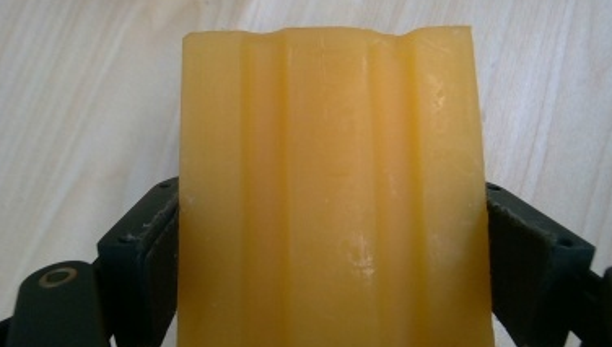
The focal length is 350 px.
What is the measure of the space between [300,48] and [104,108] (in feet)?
0.380

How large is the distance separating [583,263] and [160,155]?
0.142 m

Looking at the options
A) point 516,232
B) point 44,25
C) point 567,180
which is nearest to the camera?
point 516,232

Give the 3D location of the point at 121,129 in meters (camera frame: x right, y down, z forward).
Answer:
(-0.081, -0.019, 0.152)

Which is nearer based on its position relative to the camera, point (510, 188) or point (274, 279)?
point (274, 279)

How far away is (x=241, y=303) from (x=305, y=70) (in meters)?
0.052

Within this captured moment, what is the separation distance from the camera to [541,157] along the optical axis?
0.139 m

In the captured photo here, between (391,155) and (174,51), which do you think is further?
(174,51)

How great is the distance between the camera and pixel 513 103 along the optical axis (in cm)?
14.2

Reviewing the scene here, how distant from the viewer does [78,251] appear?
0.481 ft

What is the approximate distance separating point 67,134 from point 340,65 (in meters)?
0.137

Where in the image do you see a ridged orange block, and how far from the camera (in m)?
(331,206), 0.075 m

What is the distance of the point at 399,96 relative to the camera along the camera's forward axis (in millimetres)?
79

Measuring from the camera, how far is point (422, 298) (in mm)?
75

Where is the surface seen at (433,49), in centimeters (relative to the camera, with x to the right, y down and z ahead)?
(2.9, -2.8, 8.0)

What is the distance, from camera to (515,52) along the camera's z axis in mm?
145

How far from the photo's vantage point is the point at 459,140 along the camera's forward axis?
78 millimetres

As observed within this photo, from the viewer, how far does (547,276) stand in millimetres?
66
